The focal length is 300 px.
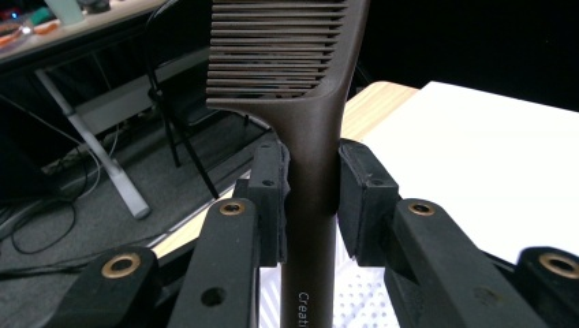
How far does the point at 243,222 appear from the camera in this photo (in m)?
0.069

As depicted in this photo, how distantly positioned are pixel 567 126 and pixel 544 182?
11.5cm

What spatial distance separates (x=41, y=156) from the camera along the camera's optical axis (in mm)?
1400

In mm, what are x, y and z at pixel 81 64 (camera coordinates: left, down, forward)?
(1007, -479, 1425)

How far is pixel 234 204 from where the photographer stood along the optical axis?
7.6 cm

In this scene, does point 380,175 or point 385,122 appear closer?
point 380,175

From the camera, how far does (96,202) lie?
53.34 inches

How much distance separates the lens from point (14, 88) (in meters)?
1.191

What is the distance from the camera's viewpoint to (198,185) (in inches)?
52.83

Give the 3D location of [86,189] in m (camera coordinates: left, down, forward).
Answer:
(0.986, 0.127, 1.436)

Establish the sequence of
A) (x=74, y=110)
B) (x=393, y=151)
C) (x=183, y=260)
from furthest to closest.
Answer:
1. (x=74, y=110)
2. (x=393, y=151)
3. (x=183, y=260)

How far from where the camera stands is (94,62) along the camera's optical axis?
4.681ft

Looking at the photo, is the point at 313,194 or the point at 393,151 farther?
the point at 393,151

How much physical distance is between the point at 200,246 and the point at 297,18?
0.077 metres

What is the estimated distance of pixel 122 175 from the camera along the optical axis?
1414mm

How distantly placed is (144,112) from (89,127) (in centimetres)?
52.6

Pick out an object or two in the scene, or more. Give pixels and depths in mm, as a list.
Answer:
- dark brown comb [309, 129]: 97 mm

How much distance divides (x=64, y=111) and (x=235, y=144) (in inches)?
28.14
